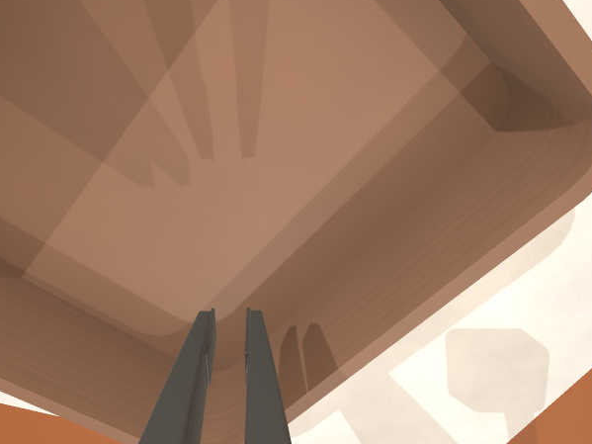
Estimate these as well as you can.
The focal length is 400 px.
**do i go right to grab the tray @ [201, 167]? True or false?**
false

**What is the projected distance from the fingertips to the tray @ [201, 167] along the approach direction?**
Looks like 4.8cm.

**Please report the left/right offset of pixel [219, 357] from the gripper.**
I'd say 1.2cm to the left.

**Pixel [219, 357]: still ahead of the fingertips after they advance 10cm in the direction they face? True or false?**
false

